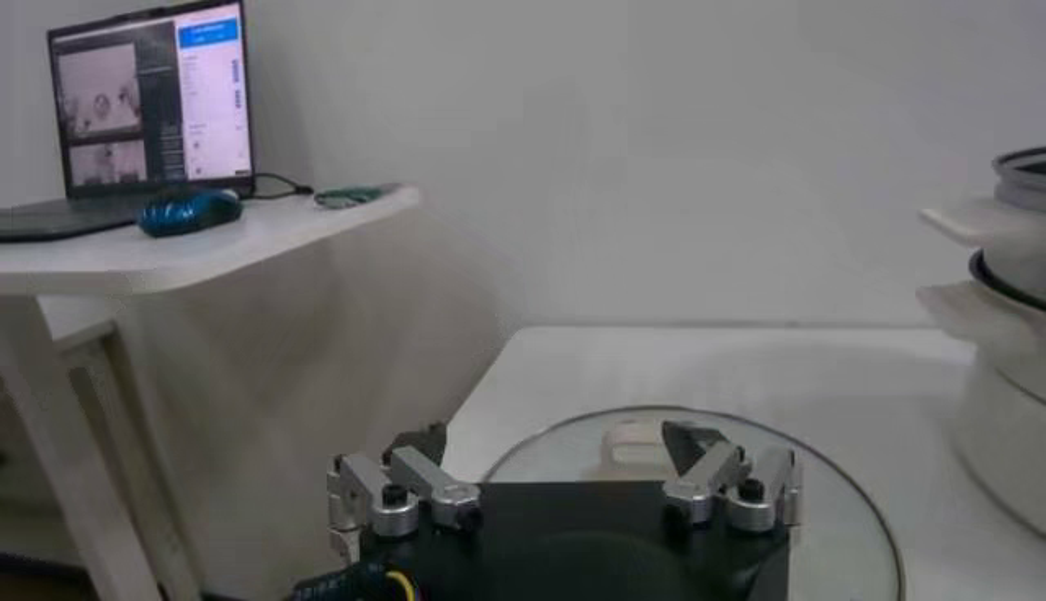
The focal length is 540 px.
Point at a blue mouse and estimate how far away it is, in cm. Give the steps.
Location: (172, 218)
Edge pixels: (140, 225), (238, 201)
Span in pixels = √((238 - 140)² + (225 - 201)²) = 101 px
Actual span ≈ 8.2 cm
Depth = focal length × actual span / span in pixels = 540 × 8.2 / 101 = 43.8 cm
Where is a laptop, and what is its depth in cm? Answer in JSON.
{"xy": [151, 66], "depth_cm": 74.2}
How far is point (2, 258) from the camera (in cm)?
41.2
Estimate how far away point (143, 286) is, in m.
0.33
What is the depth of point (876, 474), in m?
0.40
